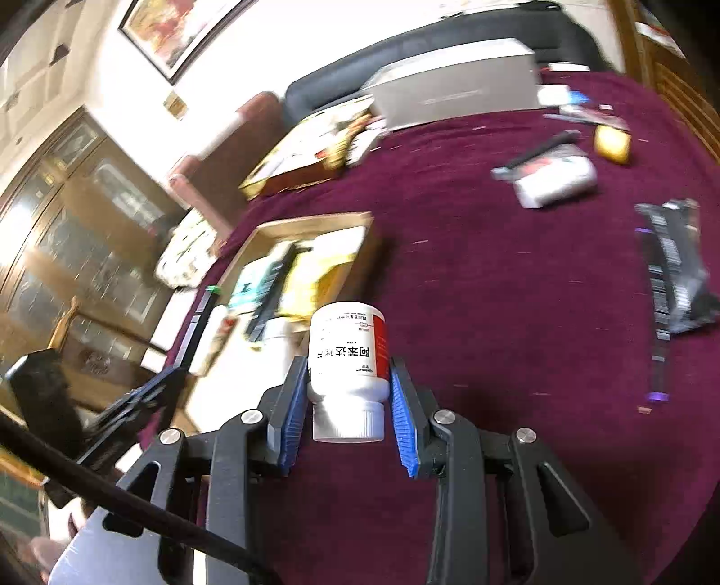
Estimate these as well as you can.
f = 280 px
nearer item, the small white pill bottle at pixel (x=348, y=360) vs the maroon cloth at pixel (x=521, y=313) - The small white pill bottle.
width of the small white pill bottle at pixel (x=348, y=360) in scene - 3.1 centimetres.
